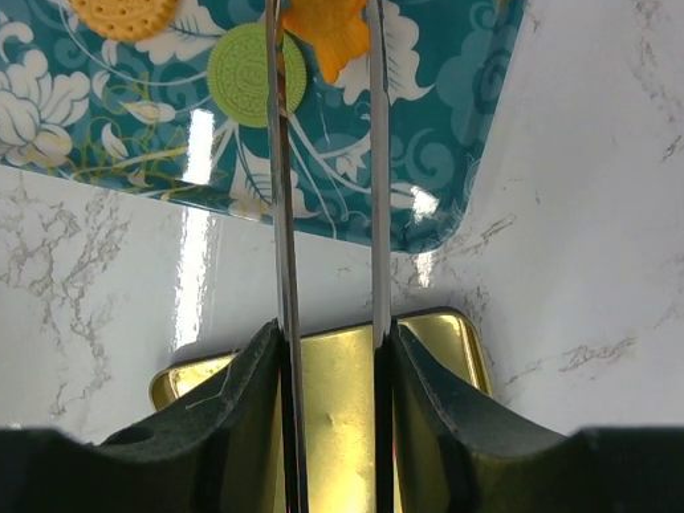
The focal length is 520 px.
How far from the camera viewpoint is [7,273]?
274 mm

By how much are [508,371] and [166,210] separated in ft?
0.641

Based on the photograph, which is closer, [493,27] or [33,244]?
[493,27]

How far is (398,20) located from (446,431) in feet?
0.656

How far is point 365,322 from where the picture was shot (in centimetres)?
26.8

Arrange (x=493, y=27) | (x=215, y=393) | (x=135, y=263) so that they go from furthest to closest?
(x=135, y=263) → (x=493, y=27) → (x=215, y=393)

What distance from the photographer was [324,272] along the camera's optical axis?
26.4cm

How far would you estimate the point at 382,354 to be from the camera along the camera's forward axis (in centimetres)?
12.1

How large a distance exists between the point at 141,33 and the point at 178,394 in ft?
0.600

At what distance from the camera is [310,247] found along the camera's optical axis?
26.1cm

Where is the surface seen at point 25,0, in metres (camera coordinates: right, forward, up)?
(-0.142, 0.233, 0.115)

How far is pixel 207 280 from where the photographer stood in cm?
26.9

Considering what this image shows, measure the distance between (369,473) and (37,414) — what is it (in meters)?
0.195

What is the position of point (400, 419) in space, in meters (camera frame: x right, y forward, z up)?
(0.009, 0.081, -0.026)

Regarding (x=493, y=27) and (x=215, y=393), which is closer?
(x=215, y=393)

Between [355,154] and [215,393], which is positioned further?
[355,154]

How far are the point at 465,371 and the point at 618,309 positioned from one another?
0.083 metres

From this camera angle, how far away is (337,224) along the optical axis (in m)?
0.248

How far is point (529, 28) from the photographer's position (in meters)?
0.229

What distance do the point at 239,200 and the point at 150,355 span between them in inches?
4.10

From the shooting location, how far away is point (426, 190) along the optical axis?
9.70 inches

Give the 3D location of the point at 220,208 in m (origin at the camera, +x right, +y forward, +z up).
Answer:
(-0.056, 0.241, 0.022)

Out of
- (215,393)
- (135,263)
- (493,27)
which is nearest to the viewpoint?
(215,393)
